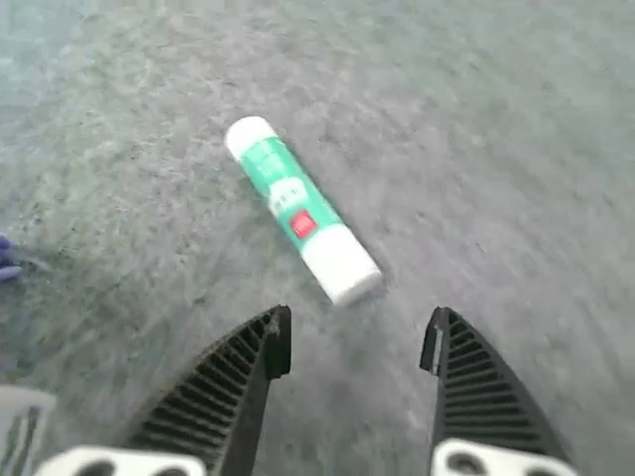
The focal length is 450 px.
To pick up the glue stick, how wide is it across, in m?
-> 0.020 m
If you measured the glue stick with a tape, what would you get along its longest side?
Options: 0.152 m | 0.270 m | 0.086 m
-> 0.086 m
